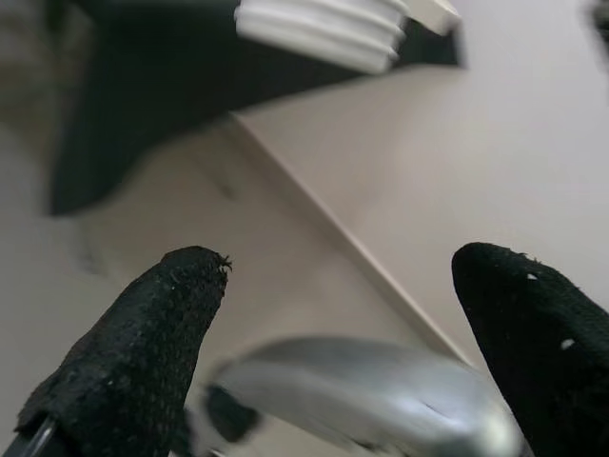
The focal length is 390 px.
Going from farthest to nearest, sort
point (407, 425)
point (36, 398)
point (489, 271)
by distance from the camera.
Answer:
point (407, 425) > point (489, 271) > point (36, 398)

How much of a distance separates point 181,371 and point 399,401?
24.4cm

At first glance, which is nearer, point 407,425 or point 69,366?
point 69,366

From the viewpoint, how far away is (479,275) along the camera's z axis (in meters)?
0.088

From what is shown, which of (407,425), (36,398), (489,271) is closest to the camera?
(36,398)

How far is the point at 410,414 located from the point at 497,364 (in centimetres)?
21.7

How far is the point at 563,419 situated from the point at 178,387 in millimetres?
65

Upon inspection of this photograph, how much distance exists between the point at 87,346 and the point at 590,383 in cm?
7.8

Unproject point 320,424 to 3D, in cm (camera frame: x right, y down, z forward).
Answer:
(1.0, 15.9, 31.4)

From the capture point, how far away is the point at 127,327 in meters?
0.062

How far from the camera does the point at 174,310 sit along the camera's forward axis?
0.072m

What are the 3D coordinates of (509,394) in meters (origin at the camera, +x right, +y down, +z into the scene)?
(0.039, 0.032, 0.075)

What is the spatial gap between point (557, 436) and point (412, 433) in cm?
22.9

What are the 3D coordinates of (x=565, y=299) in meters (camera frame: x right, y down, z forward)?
(0.045, 0.012, 0.068)

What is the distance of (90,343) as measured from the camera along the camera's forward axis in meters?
0.061

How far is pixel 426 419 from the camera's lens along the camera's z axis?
26.2 centimetres

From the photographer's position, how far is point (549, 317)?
66mm

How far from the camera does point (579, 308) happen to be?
6.5 cm

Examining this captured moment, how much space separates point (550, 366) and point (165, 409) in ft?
0.213

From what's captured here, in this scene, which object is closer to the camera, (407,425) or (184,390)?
(184,390)

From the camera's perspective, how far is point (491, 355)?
8.1 centimetres

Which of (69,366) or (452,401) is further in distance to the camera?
(452,401)

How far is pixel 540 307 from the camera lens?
2.72 inches
